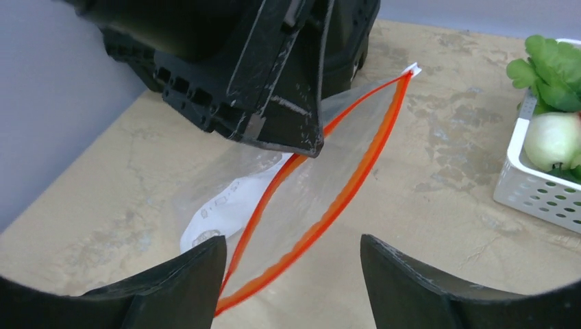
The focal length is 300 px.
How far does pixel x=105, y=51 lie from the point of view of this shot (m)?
0.512 m, roughly.
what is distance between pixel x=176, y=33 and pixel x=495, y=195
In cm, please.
37.3 cm or so.
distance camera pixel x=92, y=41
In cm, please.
Close to 49.1 cm.
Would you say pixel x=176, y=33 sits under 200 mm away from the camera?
Yep
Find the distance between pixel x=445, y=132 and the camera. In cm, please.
Estimated at 41.1 cm.
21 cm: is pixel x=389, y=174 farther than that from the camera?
Yep
